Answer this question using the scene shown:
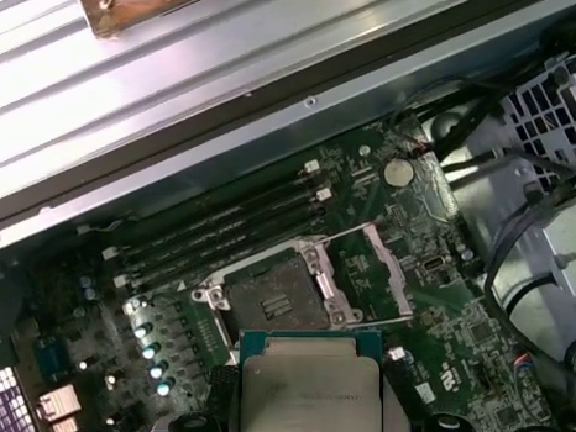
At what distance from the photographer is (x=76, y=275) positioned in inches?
13.42

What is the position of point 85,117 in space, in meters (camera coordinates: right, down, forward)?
(-0.154, -0.075, 0.368)

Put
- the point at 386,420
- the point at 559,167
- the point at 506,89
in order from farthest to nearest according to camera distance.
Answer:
the point at 506,89, the point at 559,167, the point at 386,420

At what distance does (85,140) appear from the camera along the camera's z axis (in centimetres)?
36.7

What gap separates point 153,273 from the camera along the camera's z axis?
13.38 inches

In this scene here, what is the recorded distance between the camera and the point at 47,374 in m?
0.328

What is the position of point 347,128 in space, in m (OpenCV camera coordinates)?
(0.041, -0.061, 0.339)

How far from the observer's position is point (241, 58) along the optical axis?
36.8 cm

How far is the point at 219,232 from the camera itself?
34.1 cm

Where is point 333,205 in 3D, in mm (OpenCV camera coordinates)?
(30, -7, 332)

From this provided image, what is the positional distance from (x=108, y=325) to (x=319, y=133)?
195 millimetres

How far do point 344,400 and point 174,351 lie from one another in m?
0.213

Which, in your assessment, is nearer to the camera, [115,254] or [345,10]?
[115,254]

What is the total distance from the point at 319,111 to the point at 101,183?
9.1 cm

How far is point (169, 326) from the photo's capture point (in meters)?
0.333

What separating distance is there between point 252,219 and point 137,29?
6.87 inches

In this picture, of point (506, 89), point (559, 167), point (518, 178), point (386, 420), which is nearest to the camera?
point (386, 420)

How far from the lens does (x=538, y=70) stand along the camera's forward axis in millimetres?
308

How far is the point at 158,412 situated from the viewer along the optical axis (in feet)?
1.104

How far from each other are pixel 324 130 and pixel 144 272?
0.157 metres

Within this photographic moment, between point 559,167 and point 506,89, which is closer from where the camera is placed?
point 559,167

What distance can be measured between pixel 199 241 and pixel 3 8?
0.802ft

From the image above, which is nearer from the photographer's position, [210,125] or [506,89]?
[210,125]
